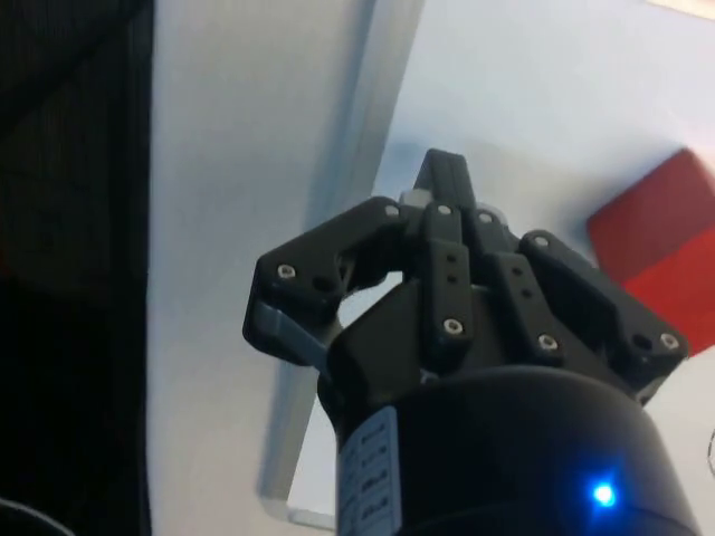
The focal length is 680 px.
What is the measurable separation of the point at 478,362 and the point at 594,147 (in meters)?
0.160

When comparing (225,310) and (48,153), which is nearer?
(225,310)

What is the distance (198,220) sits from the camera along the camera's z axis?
322 mm

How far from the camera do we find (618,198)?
283mm

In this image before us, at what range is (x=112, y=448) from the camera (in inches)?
65.70

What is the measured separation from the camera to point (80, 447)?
165.8 centimetres

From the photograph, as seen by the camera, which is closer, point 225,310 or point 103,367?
point 225,310

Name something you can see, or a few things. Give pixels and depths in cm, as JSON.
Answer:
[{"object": "red cube", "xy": [659, 239], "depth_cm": 24.9}]

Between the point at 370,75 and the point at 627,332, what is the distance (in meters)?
0.148

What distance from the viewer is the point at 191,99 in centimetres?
28.1

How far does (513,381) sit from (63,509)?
1902 millimetres

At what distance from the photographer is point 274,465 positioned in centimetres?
44.2

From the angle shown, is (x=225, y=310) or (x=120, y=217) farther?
(x=120, y=217)

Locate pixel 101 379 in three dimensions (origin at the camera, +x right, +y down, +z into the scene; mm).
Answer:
(-588, 226, 1557)

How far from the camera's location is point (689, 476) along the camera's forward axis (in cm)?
39.3

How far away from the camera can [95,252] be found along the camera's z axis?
1313 mm

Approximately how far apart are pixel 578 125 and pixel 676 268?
6.7 cm

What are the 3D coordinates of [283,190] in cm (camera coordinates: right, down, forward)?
(-3.4, -4.0, 30.4)
